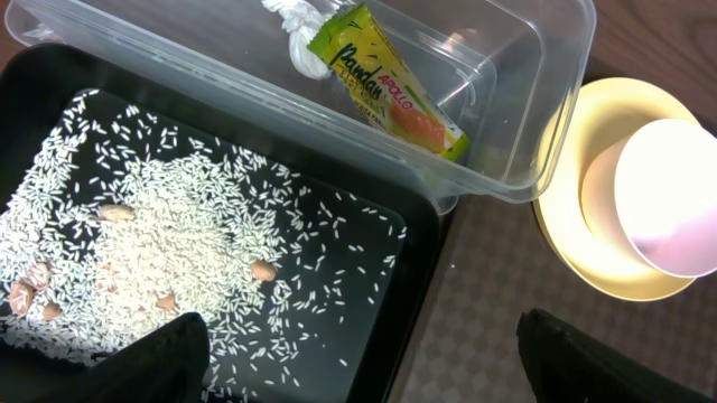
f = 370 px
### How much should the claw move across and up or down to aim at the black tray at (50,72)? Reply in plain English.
Just 7.4 inches to the left and 1.8 inches up.

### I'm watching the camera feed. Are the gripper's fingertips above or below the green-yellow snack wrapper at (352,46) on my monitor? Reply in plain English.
In the frame, the gripper's fingertips are below the green-yellow snack wrapper at (352,46).

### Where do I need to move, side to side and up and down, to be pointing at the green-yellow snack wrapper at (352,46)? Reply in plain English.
Slide 0.2 inches to the left and 2.3 inches up.

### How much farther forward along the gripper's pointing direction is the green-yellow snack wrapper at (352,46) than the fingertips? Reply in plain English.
The green-yellow snack wrapper at (352,46) is 7.1 inches ahead.

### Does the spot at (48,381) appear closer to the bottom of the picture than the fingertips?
Yes.

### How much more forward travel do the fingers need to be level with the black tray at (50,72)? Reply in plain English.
6.3 inches.

